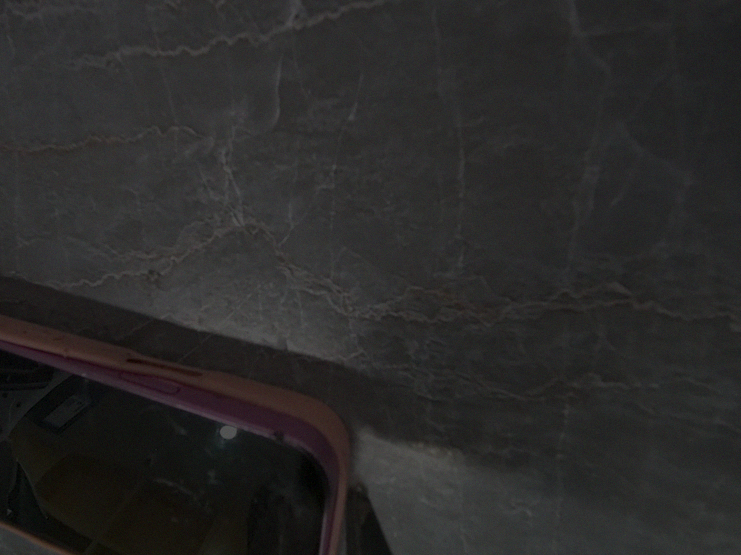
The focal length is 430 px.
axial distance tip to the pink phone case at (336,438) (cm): 1.6
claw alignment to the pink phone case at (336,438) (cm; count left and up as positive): (-0.6, 0.6)
